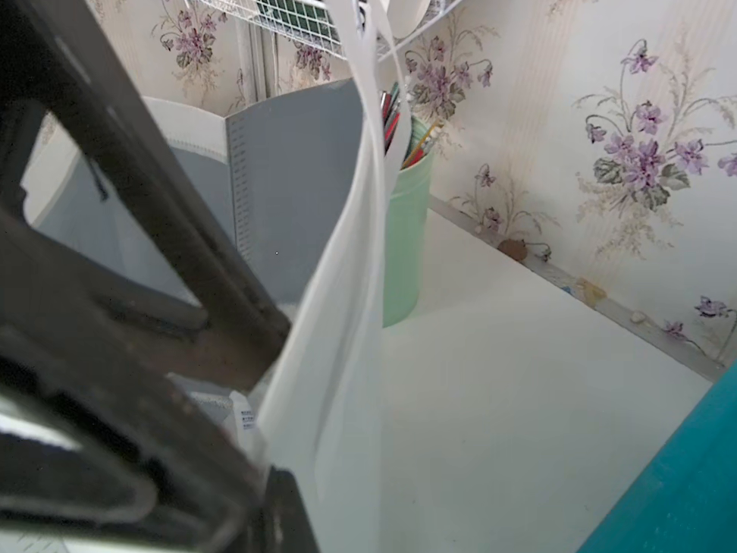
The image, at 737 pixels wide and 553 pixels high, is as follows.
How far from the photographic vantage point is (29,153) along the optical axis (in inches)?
3.15

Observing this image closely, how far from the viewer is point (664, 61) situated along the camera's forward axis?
17.23 inches

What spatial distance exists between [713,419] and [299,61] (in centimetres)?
61.8

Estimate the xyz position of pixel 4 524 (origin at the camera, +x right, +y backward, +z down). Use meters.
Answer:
(-0.046, -0.060, 0.030)

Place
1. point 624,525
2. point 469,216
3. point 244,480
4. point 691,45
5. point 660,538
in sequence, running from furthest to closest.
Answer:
point 469,216
point 691,45
point 660,538
point 624,525
point 244,480

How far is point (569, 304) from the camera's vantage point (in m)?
0.519

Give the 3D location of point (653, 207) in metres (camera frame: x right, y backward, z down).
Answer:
(0.232, -0.495, -0.060)

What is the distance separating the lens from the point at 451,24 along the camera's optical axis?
21.33 inches

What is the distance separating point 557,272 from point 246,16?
0.396m

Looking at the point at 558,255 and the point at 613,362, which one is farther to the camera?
the point at 558,255

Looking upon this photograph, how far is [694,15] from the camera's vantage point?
0.411m

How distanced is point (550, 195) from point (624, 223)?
6.6 cm

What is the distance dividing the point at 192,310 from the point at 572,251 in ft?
1.703

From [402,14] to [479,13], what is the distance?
164mm

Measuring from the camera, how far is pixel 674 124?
1.490 ft

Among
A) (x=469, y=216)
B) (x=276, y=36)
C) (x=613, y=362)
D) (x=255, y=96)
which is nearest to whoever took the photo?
(x=613, y=362)

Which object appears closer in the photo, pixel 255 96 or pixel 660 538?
pixel 660 538

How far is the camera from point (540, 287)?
1.747 feet

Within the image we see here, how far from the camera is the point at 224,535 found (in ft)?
0.230

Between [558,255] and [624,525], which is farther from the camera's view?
[558,255]

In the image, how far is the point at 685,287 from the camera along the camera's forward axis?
1.666 feet

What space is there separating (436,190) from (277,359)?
0.573 m

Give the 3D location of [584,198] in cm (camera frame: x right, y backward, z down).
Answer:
(19.3, -53.1, -7.3)
